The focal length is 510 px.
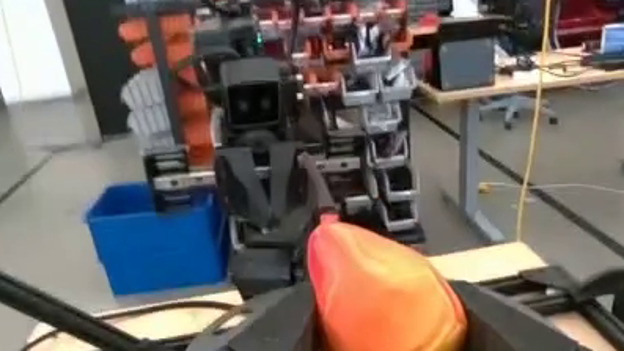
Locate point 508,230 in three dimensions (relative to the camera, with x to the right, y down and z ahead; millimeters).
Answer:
(1004, 282, 2533)

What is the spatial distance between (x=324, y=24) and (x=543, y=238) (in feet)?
4.76

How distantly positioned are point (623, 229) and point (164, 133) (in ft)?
7.59

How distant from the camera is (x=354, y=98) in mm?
2091

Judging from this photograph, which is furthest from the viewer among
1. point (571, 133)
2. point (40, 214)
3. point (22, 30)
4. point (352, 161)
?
point (22, 30)

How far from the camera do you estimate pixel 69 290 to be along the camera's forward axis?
2.31 meters

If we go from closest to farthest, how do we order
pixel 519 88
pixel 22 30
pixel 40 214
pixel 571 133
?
1. pixel 519 88
2. pixel 40 214
3. pixel 571 133
4. pixel 22 30

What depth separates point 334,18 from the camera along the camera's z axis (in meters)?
2.01

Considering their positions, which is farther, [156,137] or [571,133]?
[571,133]

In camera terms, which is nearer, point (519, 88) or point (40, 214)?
point (519, 88)

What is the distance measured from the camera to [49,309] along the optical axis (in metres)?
0.52

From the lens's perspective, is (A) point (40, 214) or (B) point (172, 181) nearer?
(B) point (172, 181)

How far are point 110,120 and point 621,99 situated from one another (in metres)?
4.42

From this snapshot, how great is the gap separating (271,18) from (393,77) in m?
0.54

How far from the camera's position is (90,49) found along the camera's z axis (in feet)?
13.74

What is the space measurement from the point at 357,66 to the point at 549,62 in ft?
3.31

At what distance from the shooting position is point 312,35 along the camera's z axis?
6.798ft

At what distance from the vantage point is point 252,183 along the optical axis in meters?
0.39

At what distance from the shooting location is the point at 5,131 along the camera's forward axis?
484.5 cm

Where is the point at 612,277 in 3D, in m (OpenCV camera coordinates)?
(0.374, 0.127, 0.605)

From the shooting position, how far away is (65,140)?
4562mm

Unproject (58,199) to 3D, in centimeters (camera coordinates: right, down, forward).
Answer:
(-168.0, 16.2, 341.4)

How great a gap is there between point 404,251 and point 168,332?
63.3 centimetres
